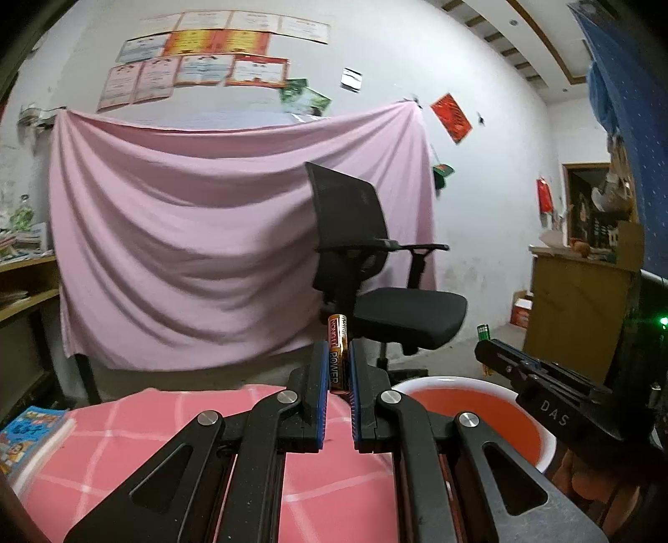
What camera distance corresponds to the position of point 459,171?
56.36 inches

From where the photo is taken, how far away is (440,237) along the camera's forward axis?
55.74 inches

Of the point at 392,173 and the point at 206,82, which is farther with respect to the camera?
the point at 392,173

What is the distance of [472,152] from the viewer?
1480 millimetres

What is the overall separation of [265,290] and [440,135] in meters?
1.39

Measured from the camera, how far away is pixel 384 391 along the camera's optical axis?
8.0 centimetres

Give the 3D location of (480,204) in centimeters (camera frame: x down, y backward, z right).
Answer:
(-54.9, -155.7, 103.7)

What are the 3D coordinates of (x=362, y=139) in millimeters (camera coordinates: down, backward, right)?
(-690, -1100, 132)

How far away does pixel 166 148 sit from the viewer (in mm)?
735

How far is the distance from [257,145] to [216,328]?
29.37 inches

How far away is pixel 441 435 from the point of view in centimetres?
6.2

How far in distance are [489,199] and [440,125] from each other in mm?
680

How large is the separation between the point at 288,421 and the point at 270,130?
1091 mm

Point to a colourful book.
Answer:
(29,438)

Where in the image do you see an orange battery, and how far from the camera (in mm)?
(338,355), 117 mm

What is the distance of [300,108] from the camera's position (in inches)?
38.58

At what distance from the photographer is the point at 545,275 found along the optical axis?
67.4 cm

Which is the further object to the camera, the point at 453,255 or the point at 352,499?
the point at 453,255

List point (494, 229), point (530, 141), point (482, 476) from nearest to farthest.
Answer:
1. point (482, 476)
2. point (494, 229)
3. point (530, 141)
